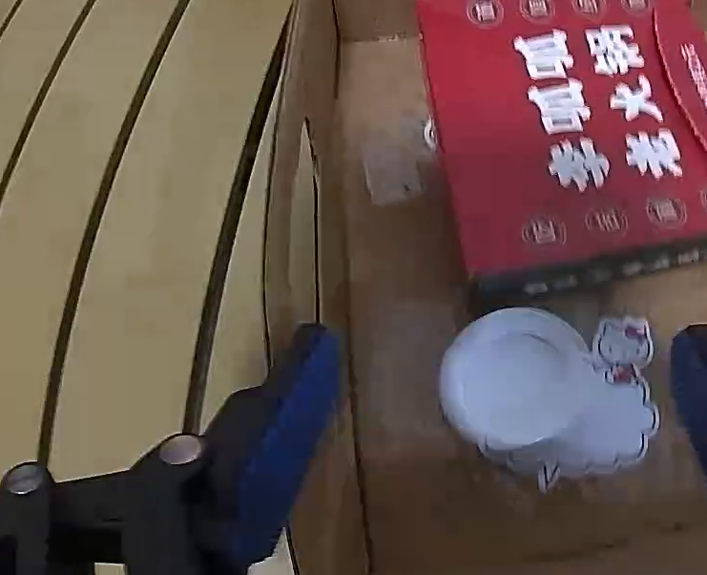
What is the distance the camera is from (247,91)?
0.22 meters

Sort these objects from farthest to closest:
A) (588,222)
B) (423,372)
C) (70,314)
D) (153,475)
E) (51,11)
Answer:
(51,11) > (70,314) > (423,372) > (588,222) > (153,475)

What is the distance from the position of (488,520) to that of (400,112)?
0.14 metres

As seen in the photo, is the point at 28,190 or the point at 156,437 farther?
the point at 28,190

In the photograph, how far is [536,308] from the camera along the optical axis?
165 millimetres

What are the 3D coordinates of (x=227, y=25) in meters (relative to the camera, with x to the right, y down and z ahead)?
(-0.060, -0.110, 0.236)

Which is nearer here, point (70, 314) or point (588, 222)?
point (588, 222)

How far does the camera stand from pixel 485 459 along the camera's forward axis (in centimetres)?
17.2

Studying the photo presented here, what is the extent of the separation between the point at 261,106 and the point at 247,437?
162 millimetres

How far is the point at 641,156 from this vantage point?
158 millimetres

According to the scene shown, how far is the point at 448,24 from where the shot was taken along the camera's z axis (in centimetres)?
17.8

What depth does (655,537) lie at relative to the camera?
0.509 feet

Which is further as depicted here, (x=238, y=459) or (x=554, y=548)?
(x=554, y=548)

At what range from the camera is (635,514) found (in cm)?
15.9

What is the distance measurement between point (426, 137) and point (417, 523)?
0.430ft

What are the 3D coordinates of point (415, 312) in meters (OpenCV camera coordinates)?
(0.020, 0.008, 0.188)

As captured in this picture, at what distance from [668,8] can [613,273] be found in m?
0.10

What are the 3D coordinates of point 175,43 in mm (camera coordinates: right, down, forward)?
(-84, -102, 237)

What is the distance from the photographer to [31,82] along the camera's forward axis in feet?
0.79

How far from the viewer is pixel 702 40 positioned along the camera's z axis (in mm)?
164

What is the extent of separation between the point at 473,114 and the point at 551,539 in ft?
0.43

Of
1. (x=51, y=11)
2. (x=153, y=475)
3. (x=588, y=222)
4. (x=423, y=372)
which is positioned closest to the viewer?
(x=153, y=475)
